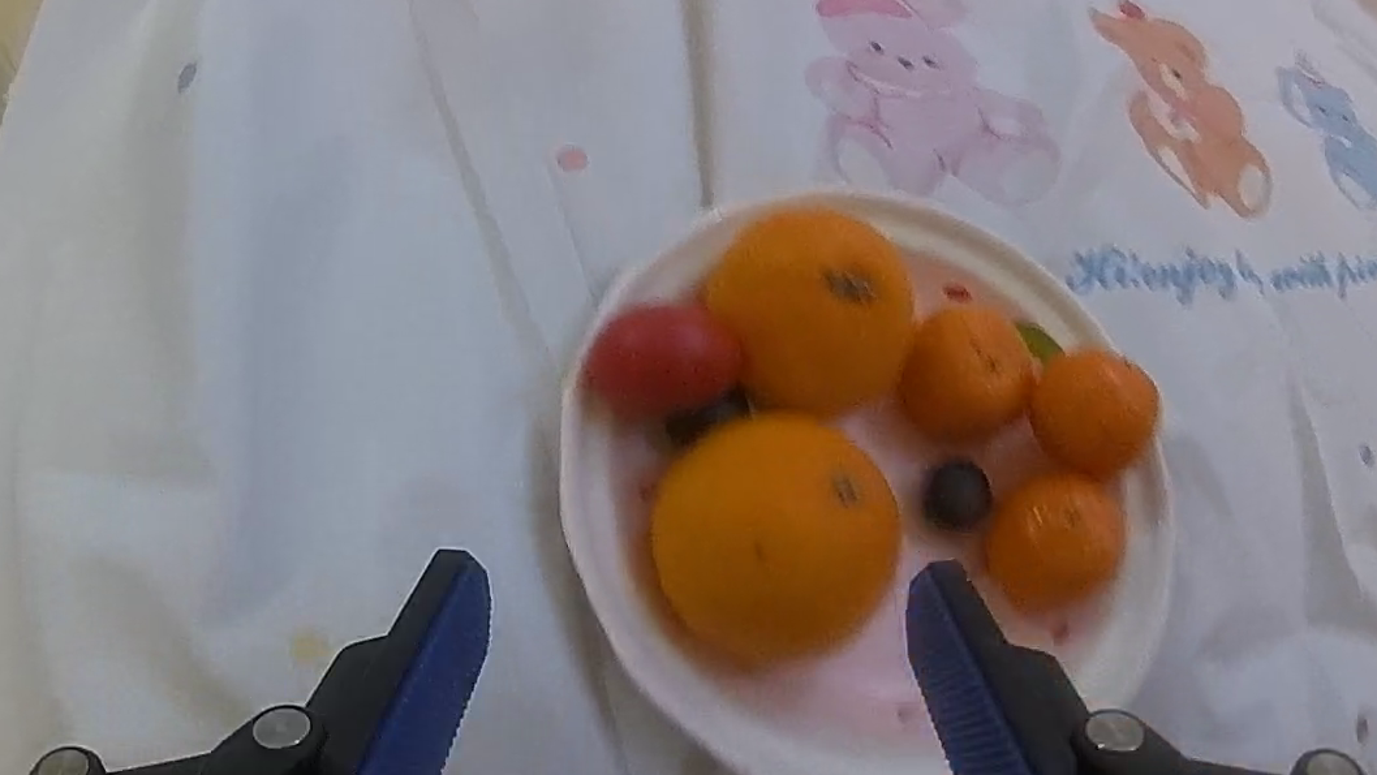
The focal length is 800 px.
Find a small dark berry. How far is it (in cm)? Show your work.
Location: (693, 421)
Endpoints: (667, 437), (747, 397)
Apparent span = sqrt((747 - 667)^2 + (437 - 397)^2) = 89 px
Actual span ≈ 2.5 cm
Distance = focal length * actual span / apparent span = 800 * 2.5 / 89 = 22.5 cm
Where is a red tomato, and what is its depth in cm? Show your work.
Location: (665, 357)
Endpoints: (584, 379), (735, 338)
Apparent span = sqrt((735 - 584)^2 + (379 - 338)^2) = 156 px
Actual span ≈ 4.2 cm
Distance = focal length * actual span / apparent span = 800 * 4.2 / 156 = 21.5 cm
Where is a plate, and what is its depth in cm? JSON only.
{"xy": [831, 733], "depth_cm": 19.9}
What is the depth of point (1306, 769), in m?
0.059
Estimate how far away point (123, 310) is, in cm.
19.0
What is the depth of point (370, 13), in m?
0.262
